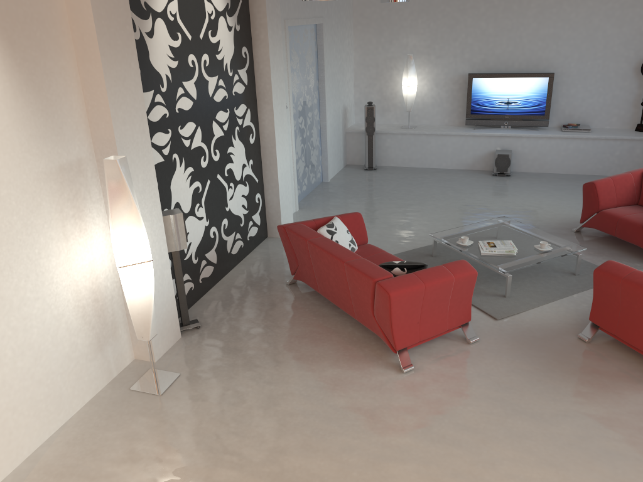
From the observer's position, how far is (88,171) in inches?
155

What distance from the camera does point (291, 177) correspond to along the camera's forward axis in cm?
768

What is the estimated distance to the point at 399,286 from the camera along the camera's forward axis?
413 centimetres

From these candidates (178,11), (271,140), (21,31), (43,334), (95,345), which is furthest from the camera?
(271,140)

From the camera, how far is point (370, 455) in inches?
139

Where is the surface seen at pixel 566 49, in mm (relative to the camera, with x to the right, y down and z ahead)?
(3977, -3109, 9055)

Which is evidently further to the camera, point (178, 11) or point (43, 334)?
point (178, 11)

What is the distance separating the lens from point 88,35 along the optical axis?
12.0 ft

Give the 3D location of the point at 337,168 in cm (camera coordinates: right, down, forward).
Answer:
(28, -127, 977)

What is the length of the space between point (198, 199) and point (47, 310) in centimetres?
202

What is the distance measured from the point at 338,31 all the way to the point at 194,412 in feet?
23.2

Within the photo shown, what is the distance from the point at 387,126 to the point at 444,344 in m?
6.26

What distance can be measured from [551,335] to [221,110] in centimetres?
378

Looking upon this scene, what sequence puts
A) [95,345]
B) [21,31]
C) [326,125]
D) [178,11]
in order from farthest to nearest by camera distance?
1. [326,125]
2. [178,11]
3. [95,345]
4. [21,31]

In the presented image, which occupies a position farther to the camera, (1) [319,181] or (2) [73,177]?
(1) [319,181]

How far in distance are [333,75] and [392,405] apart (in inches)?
254

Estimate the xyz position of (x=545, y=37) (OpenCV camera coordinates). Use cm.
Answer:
(366, -331, 908)

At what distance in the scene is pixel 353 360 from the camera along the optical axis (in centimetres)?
450

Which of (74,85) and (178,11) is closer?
(74,85)

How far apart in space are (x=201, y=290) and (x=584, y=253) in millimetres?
4211

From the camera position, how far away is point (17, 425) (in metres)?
3.53

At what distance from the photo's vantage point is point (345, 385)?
4.20 meters

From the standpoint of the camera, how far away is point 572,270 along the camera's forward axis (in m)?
5.83
